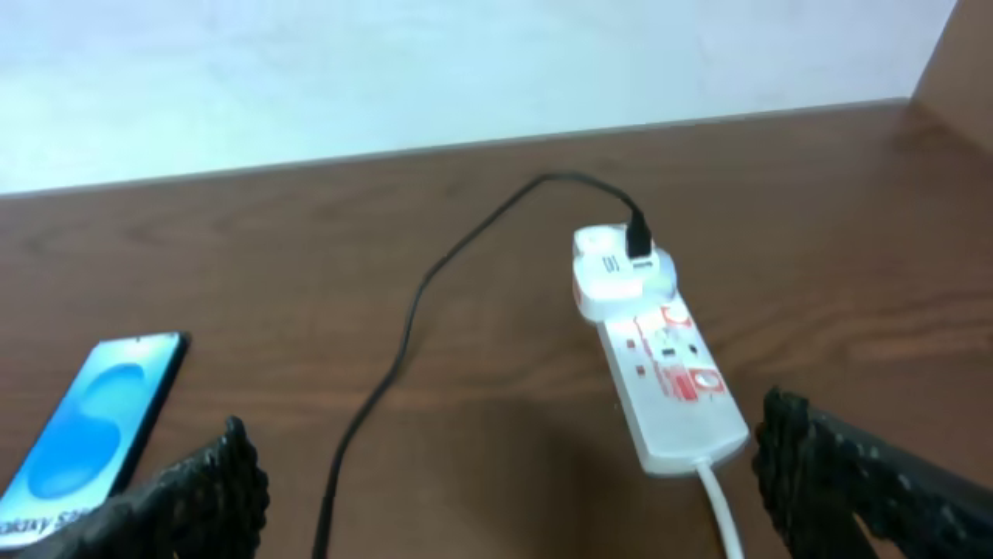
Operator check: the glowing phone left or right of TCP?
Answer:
Left for the glowing phone.
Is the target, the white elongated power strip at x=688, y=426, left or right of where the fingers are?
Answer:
Right, I think.
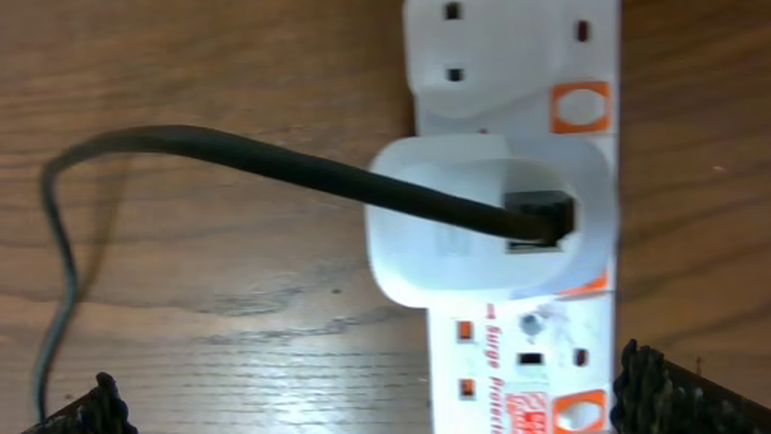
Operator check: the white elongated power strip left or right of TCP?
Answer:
Right for the white elongated power strip.
